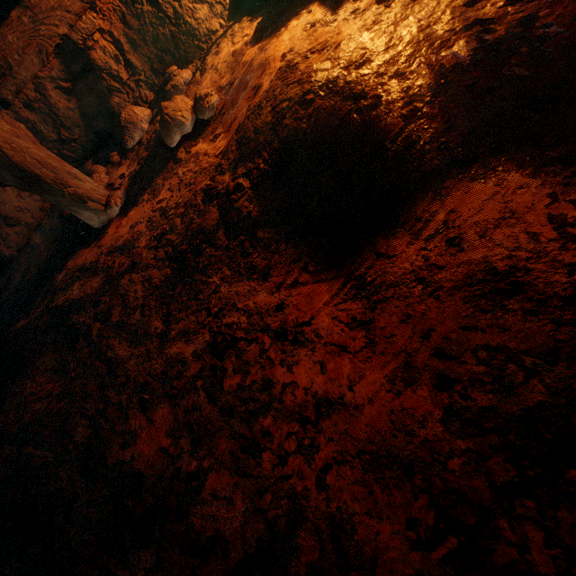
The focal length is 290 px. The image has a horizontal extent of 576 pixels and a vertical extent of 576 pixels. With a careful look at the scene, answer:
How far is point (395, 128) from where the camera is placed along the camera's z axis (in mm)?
1311

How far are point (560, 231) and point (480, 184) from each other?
1.01 ft

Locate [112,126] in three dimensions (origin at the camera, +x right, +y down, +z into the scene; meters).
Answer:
(-1.84, -1.69, 3.01)

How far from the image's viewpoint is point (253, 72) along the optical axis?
82.2 inches

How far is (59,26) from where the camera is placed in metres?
2.07

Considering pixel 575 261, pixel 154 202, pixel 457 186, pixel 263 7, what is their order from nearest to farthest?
pixel 575 261 < pixel 457 186 < pixel 154 202 < pixel 263 7

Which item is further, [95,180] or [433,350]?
[95,180]

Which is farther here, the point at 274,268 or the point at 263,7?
the point at 263,7

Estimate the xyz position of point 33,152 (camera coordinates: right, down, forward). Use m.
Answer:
(-1.84, -0.98, 2.09)

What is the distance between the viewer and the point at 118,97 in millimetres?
2902

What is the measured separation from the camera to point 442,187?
3.80 feet

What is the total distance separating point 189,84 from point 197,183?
4.62ft

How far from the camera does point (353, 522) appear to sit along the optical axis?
0.92 meters

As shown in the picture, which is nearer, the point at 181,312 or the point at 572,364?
the point at 572,364

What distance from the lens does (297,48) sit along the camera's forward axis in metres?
1.83

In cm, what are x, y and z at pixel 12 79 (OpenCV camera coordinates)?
(-192, -145, 201)

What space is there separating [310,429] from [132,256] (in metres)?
1.82

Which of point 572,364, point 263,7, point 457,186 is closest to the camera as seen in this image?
point 572,364

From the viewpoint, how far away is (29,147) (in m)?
2.07

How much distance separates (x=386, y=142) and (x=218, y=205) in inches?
42.6

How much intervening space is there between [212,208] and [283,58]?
42.1 inches

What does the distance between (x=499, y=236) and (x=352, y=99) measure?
96 cm

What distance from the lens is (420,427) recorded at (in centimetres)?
95
